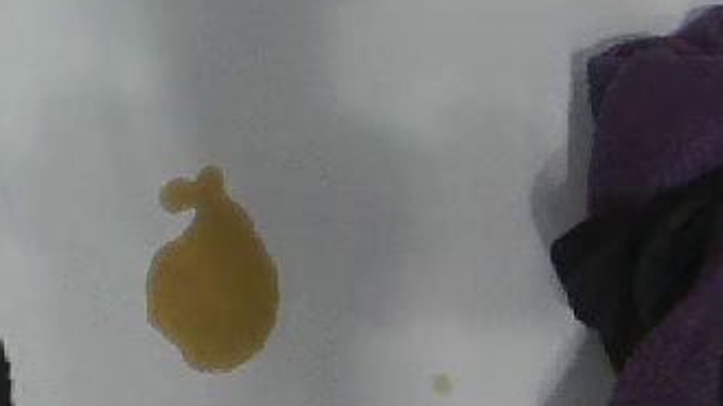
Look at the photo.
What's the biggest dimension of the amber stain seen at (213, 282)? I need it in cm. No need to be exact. 6 cm
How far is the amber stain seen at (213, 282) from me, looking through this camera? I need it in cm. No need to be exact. 33 cm
